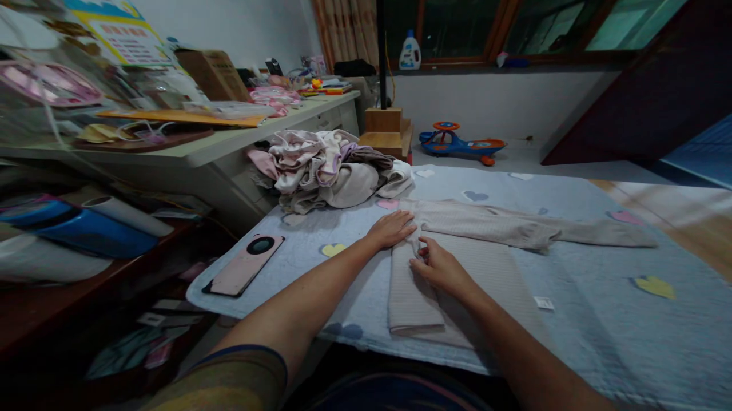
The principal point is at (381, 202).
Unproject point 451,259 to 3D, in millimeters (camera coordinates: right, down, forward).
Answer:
(121, 131, 306)

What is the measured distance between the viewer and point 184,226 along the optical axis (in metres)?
0.548

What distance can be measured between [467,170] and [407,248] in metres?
0.512

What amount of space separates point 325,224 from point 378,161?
0.916 ft

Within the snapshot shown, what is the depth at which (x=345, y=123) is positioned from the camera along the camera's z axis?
109.3 centimetres

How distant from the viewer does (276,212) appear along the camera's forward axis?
537 millimetres

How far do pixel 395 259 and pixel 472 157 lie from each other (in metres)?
1.944

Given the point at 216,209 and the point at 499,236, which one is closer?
the point at 499,236

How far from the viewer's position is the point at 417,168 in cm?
75.2

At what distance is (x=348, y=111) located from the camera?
1.109 m

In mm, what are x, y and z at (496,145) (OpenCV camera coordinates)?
(1147, -763, 1760)

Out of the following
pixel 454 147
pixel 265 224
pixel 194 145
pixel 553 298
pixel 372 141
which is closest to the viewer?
pixel 553 298

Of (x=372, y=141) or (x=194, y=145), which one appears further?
(x=372, y=141)

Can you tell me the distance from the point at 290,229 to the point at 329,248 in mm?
140

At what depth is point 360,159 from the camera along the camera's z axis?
0.488m

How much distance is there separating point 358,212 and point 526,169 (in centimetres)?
198.5

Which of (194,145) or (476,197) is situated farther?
(476,197)

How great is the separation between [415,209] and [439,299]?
28.8 cm

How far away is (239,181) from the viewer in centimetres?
47.6

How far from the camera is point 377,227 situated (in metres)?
0.416

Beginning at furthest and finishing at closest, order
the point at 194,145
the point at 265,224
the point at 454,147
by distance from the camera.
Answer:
the point at 454,147
the point at 265,224
the point at 194,145

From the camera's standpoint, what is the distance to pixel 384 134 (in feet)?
3.026

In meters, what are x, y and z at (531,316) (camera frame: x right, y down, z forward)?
(0.249, 0.251, 0.293)
